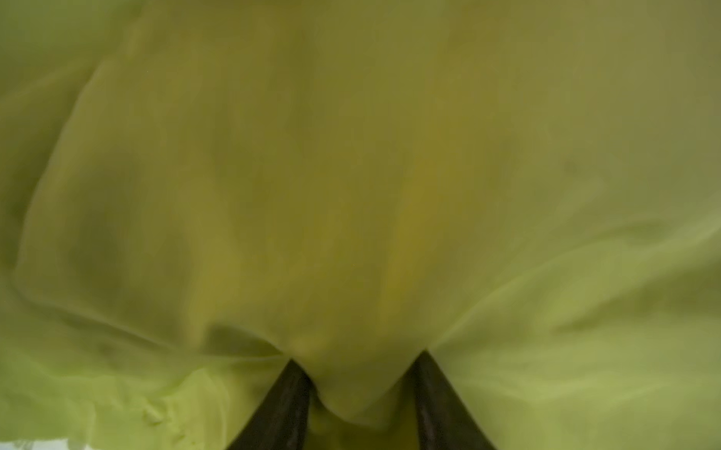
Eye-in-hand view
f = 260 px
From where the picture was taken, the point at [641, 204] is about 0.078 meters away.
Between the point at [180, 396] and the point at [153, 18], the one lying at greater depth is the point at [180, 396].
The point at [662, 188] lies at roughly 0.077 meters from the camera.
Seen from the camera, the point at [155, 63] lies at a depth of 0.078 meters.
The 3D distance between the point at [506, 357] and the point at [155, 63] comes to 0.142 meters.
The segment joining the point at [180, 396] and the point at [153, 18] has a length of 0.118 meters.
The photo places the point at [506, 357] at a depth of 0.087 meters.
